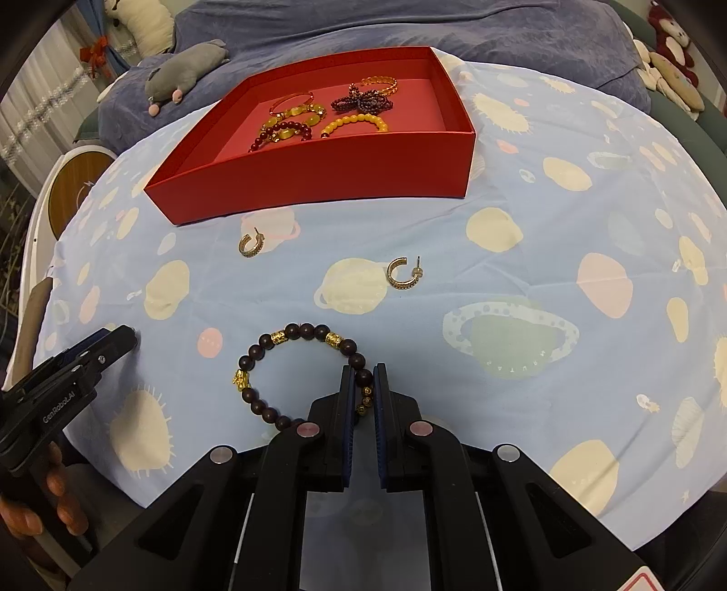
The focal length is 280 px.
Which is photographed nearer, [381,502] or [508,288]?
[381,502]

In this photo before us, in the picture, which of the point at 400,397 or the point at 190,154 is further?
the point at 190,154

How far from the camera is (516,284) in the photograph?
134 mm

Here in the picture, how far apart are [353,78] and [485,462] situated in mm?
390

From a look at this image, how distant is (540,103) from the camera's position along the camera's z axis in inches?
8.78

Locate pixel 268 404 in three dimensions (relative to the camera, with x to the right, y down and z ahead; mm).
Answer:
(-48, 49, 128)

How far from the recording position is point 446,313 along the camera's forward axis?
134 millimetres

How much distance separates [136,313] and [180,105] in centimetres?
102.4

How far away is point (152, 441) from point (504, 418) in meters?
0.20

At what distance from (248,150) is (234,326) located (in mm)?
192

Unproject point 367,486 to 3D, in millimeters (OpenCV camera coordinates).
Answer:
(1, 79, 105)

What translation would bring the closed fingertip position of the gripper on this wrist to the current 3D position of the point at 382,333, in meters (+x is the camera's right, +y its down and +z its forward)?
(0.007, -0.023, 0.006)

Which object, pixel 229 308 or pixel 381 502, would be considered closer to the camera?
pixel 381 502

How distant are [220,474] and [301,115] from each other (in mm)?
324

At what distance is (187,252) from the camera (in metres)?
0.18

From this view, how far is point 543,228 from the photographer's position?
0.15 m

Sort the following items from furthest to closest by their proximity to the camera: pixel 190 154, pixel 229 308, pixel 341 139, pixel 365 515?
pixel 190 154 > pixel 229 308 > pixel 341 139 > pixel 365 515

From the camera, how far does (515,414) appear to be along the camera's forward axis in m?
0.11

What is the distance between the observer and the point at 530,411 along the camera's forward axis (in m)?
0.11

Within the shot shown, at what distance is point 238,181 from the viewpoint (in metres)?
0.16

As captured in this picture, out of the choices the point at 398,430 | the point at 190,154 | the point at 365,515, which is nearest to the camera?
the point at 398,430

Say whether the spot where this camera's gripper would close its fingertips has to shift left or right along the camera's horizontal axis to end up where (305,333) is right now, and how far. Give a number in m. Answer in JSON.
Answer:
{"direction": "left", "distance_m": 0.031}

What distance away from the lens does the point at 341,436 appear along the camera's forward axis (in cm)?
7.5

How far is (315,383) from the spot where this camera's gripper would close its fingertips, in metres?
0.03

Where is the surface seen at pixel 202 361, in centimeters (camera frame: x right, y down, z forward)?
(-9.6, 3.3, 14.4)

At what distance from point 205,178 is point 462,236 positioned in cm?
17.1

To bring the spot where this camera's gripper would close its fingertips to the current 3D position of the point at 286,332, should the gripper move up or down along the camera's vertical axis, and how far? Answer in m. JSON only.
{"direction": "up", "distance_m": 0.023}
